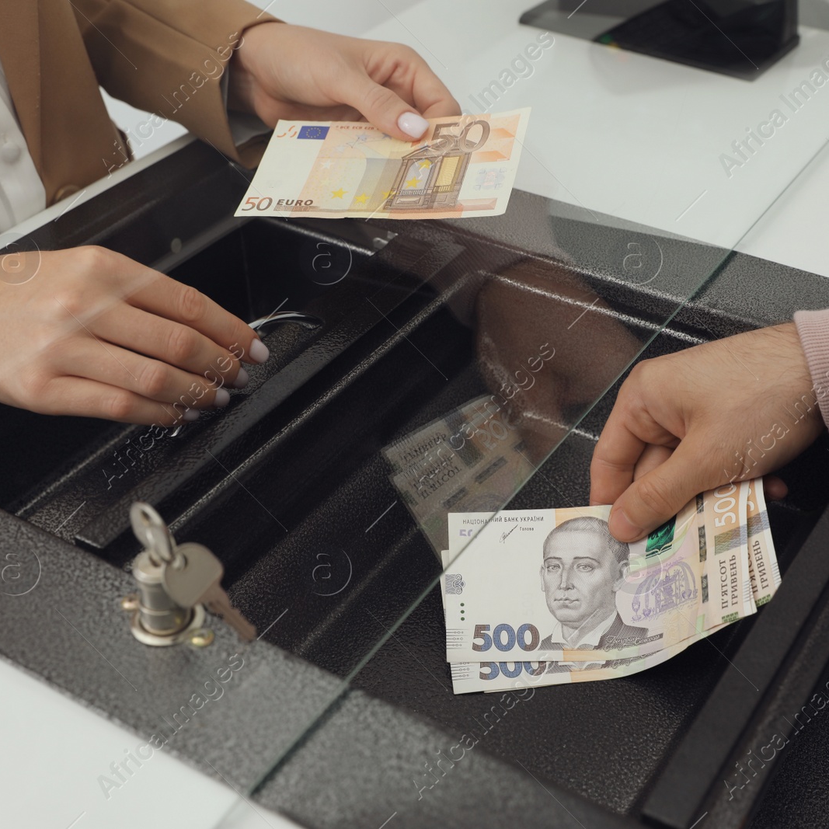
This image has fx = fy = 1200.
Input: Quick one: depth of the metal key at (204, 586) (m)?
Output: 0.430 m
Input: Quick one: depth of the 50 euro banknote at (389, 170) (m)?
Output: 0.655 m
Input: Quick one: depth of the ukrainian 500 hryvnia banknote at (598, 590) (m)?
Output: 0.548 m
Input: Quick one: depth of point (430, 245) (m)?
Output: 0.609 m
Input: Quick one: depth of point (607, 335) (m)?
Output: 0.576 m
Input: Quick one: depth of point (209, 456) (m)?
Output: 0.496 m
